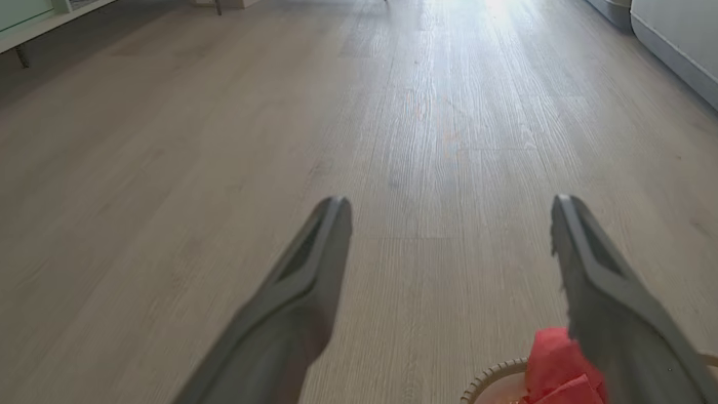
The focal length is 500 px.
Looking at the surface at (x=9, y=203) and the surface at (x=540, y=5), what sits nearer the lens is the surface at (x=9, y=203).
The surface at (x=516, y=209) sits 88.9 cm from the camera.
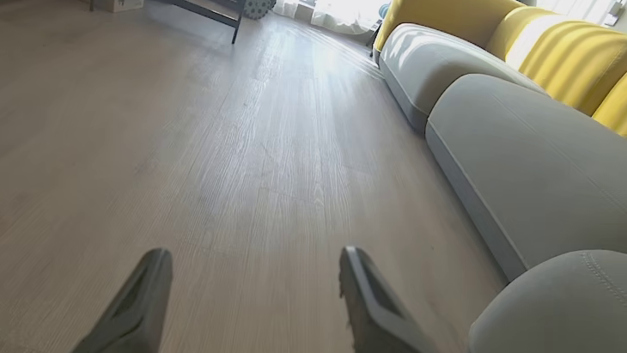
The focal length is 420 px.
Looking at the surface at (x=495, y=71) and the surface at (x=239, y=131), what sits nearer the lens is the surface at (x=239, y=131).
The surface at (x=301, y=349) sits 68.4 cm from the camera.
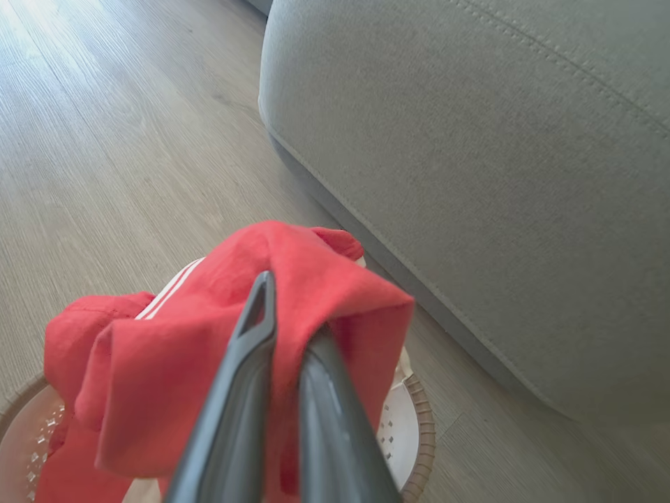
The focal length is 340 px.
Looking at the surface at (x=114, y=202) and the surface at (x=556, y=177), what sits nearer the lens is the surface at (x=556, y=177).
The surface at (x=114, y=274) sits 41.4 cm from the camera.
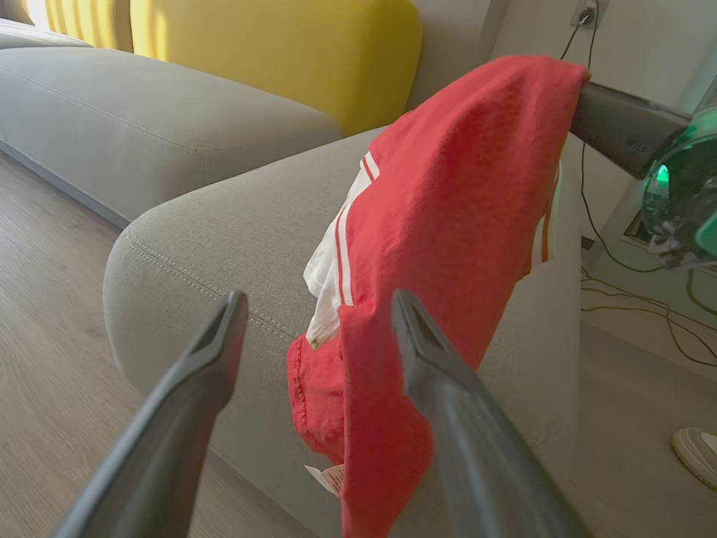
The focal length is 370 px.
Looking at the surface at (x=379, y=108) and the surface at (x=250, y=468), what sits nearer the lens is the surface at (x=250, y=468).
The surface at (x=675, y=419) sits 87.6 cm from the camera.
